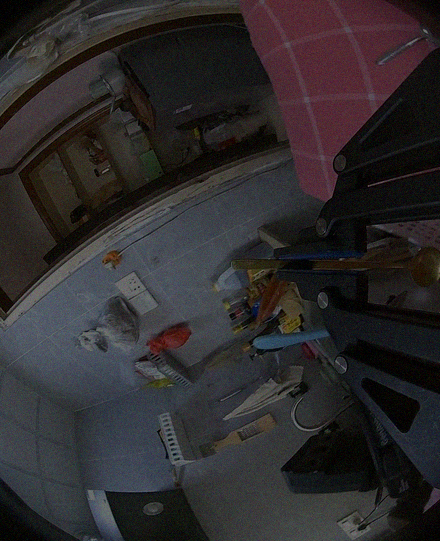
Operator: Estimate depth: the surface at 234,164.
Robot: 65.4 cm
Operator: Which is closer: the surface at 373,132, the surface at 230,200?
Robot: the surface at 373,132
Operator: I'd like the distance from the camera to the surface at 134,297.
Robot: 69.8 cm
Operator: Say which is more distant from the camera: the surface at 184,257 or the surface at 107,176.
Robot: the surface at 107,176
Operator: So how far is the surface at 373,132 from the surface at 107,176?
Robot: 203.6 cm
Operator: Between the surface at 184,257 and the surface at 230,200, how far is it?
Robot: 25.1 cm
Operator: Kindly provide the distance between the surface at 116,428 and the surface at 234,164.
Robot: 142.2 cm
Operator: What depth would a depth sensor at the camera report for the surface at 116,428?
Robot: 78.9 cm
